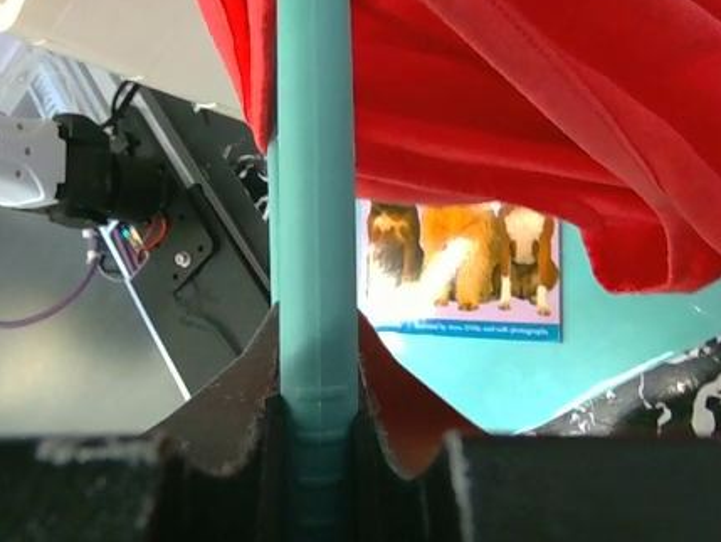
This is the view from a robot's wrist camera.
### how much further is the spot at pixel (231, 241) than the spot at pixel (405, 372) from the cam
Give it in centimeters.
48.5 cm

### Of the two, the spot at pixel (212, 278) and the spot at pixel (318, 231), which one is farther back?
the spot at pixel (212, 278)

### How far away from the viewer does the spot at pixel (96, 265) sit, in centimeters?
67.4 cm

